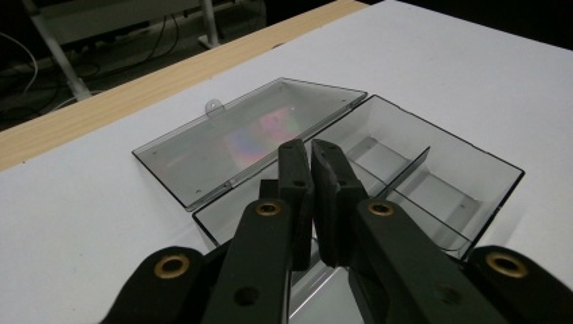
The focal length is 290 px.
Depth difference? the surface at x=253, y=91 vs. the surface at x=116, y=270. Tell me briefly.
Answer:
136 millimeters.
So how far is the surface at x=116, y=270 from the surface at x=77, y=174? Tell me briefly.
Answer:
~109 millimeters
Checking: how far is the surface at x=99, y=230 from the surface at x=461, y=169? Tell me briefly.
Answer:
About 278 millimeters.
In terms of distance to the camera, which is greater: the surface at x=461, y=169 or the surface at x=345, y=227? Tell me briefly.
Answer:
Looks like the surface at x=461, y=169.
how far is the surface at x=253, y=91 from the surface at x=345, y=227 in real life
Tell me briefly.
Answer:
Roughly 273 millimeters.
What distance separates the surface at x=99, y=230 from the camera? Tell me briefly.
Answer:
Estimated at 217 millimeters.
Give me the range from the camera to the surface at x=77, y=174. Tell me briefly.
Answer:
Approximately 254 millimeters.
